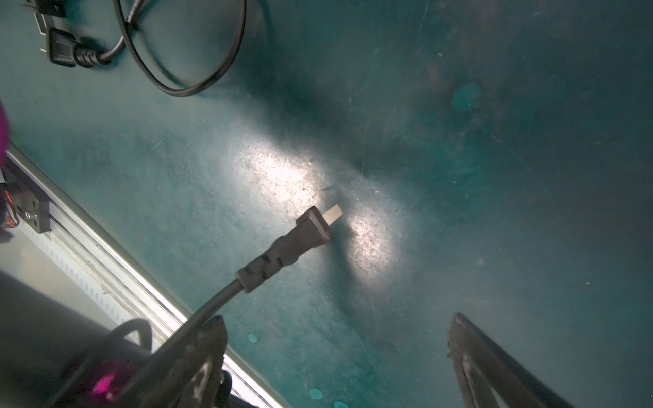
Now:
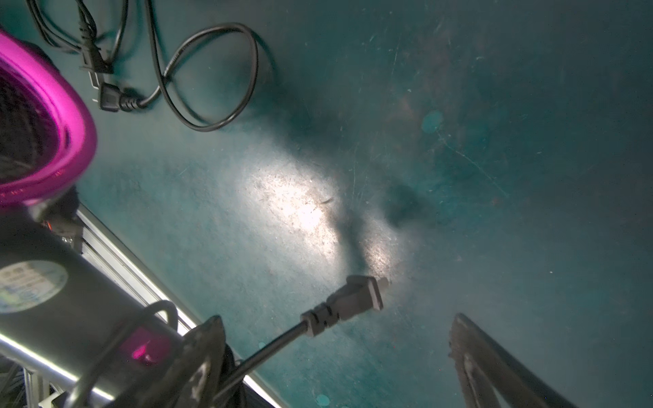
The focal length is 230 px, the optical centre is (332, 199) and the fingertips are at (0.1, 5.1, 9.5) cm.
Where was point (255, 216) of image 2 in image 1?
[244, 200]
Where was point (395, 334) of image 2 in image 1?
[398, 336]
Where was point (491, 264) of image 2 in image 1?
[517, 269]
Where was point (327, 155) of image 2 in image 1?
[331, 133]
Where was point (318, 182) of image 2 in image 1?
[318, 164]
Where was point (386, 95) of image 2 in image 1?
[409, 59]
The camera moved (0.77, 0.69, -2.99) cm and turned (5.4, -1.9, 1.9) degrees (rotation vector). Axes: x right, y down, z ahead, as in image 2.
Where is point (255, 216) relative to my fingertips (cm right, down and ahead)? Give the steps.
Same point in image 1: (244, 200)
Lens distortion: small
Corrected for the turn = (244, 200) rotated by (-5.4, 1.9, -1.9) degrees = (253, 224)
Parallax in y = 224 - 216 = 8 px, too small to triangulate
Depth: about 23.6 cm
Right of the camera: about -8.0 cm
Down from the camera: about 1.6 cm
Offset = (right, down, depth) - fingertips = (-8.0, 1.6, 23.6) - (0.1, 5.1, 9.5) = (-8.1, -3.5, 14.1) cm
Is that point where the fingertips would close? no
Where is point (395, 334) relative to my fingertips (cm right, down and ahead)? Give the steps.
Same point in image 1: (398, 336)
Lens distortion: small
Corrected for the turn = (398, 336) rotated by (-5.4, 1.9, -1.9) degrees = (416, 366)
Parallax in y = 366 - 334 = 32 px
Pixels from centre = 366 - 199 = 167 px
Depth = (focal length * move down - pixels from centre * move ahead) / parallax = (230 * 0.69 - 167 * (-2.99)) / 32 = (158.7 - (-499.33)) / 32 = 658.03 / 32 = 20.6 cm
Right of the camera: about 5.6 cm
Down from the camera: about 11.3 cm
Offset = (right, down, depth) - fingertips = (5.6, 11.3, 20.6) - (0.1, 5.1, 9.5) = (5.5, 6.2, 11.1) cm
Is that point where the fingertips would close? no
